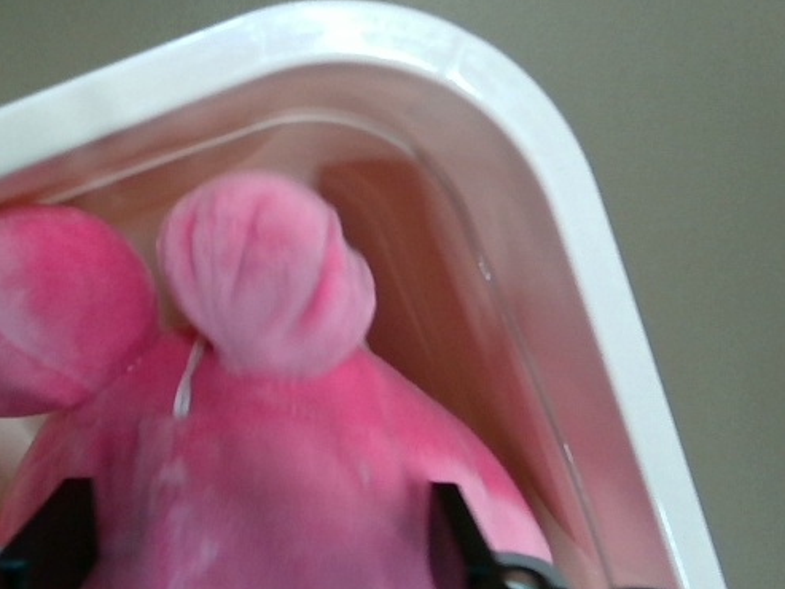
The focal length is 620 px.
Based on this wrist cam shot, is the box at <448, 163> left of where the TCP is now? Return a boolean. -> False
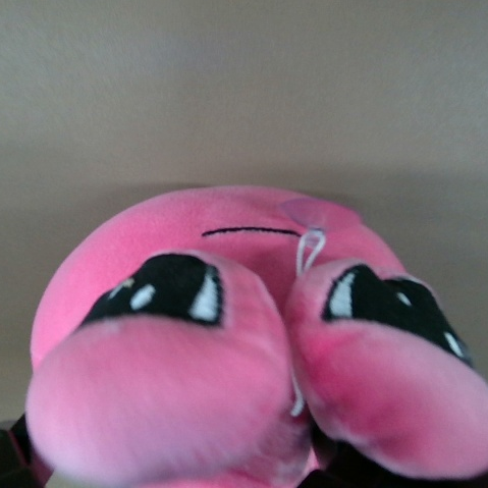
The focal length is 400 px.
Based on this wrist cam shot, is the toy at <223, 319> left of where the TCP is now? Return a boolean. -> False
